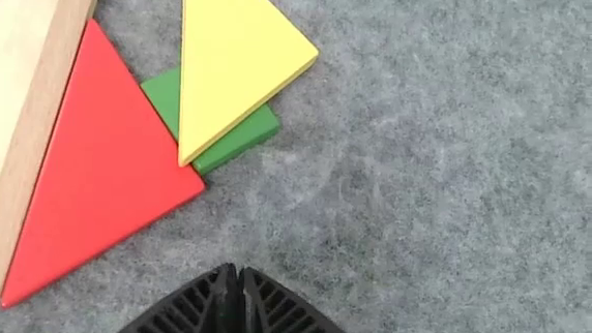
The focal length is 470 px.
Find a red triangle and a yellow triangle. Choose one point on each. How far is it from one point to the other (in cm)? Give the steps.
Red triangle: at (101, 174), depth ≈ 14.6 cm
Yellow triangle: at (230, 50), depth ≈ 16.6 cm
Difference across the image ≈ 5.9 cm
Depth difference = 16.6 - 14.6 = 2.0 cm
Total distance = √(difference across the image² + depth difference²) = √(5.9² + 2.0²) = 6.2 cm
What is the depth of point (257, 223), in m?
0.17
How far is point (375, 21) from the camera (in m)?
0.20
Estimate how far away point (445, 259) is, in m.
0.18
